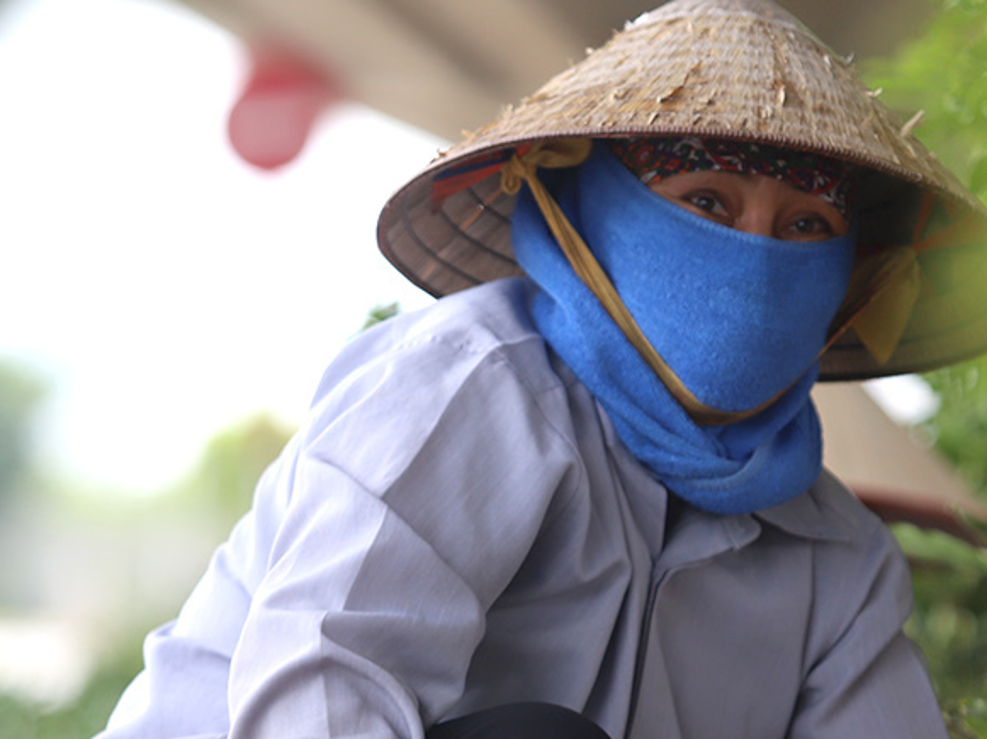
point (680, 344) depth (from camera): 1.97 m
camera-to-point (440, 415) distance: 1.91 m
distance from camera to the blue cloth scarf: 1.96 m
estimated depth of point (479, 444): 1.92 m
point (391, 581) distance to camera: 1.85 m
